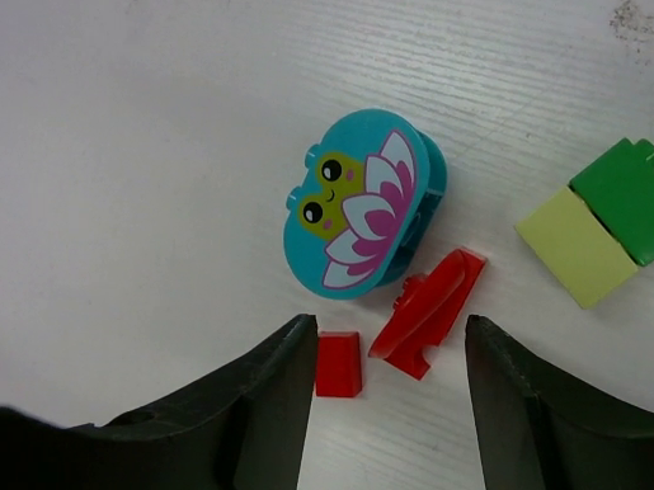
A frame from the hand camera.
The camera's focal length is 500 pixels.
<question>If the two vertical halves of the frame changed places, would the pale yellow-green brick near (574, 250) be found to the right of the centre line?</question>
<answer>No.</answer>
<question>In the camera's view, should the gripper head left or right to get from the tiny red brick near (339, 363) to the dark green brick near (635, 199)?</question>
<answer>Right.</answer>
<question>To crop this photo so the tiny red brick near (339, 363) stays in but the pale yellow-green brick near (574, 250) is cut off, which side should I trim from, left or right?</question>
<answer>Right.</answer>
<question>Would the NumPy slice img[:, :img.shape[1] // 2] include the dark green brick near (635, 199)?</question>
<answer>No.</answer>
